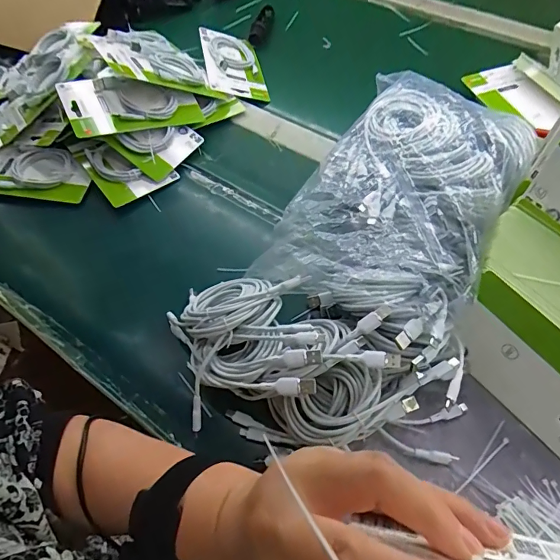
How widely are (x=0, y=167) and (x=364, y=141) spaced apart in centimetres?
51.1

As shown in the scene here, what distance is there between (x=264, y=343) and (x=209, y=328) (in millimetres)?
54

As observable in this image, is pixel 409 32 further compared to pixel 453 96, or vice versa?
pixel 409 32

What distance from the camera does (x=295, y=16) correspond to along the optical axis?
2.662 feet

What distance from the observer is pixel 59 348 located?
463mm

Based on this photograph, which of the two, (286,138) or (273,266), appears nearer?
(273,266)

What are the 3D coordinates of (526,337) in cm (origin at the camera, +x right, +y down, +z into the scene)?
(21.8, 5.1, 37.2)

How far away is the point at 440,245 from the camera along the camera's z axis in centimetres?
39.1

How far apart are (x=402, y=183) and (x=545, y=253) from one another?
5.90 inches

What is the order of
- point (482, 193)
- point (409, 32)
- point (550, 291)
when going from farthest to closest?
point (409, 32), point (482, 193), point (550, 291)

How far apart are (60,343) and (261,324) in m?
0.239

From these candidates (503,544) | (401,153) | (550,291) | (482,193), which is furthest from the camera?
(401,153)

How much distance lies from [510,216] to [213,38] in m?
0.564

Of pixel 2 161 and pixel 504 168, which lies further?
pixel 2 161

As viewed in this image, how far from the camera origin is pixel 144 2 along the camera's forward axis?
30.95 inches

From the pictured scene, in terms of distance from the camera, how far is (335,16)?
0.824m

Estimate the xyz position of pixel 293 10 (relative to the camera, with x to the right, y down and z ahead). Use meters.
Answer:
(0.027, -0.521, 0.812)

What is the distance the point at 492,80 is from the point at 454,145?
0.299m

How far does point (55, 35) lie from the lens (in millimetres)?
674

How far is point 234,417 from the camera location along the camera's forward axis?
0.410m

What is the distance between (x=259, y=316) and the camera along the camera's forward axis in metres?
0.399

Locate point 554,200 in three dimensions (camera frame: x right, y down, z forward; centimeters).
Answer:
(25.2, -7.3, 38.6)

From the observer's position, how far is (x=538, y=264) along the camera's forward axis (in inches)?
15.05
